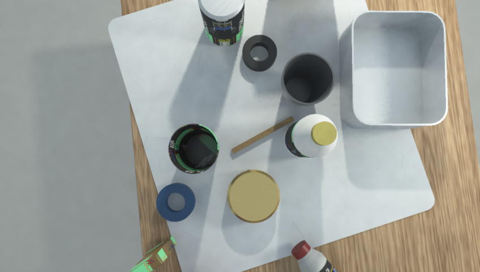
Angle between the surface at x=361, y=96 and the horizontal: 0 deg
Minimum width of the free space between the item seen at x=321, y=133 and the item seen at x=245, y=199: 5 cm
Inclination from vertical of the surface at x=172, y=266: 90 deg
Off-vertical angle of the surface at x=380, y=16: 0 deg
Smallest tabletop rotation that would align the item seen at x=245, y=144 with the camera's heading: 57 deg
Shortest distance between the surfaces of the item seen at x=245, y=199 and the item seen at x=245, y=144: 3 cm
